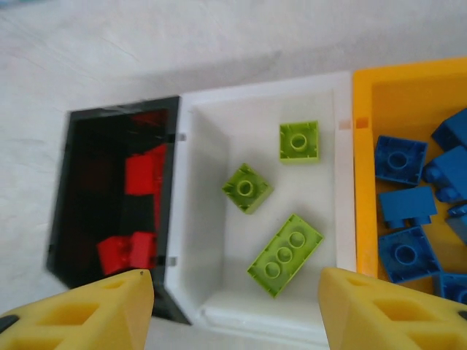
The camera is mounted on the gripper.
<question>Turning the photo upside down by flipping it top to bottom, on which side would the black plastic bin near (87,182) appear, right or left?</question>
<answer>left</answer>
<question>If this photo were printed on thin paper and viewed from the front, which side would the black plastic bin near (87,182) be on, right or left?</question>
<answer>left</answer>
